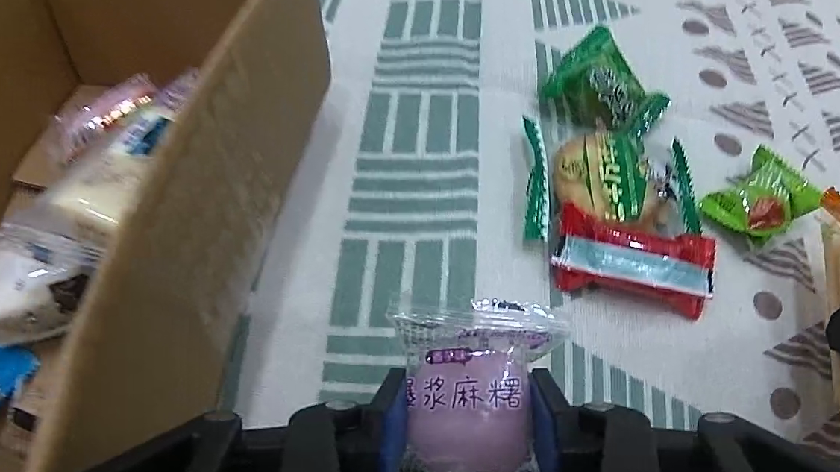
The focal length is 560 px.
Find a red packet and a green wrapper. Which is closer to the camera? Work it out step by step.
Red packet: pixel (671, 271), depth ≈ 21.2 cm
Green wrapper: pixel (591, 75), depth ≈ 24.4 cm
Comparison: 21.2 < 24.4
Closer: red packet
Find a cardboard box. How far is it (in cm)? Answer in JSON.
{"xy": [82, 8], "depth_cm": 19.6}
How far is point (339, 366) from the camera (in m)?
0.20
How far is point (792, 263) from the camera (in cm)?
23.9
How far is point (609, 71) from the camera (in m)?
0.25
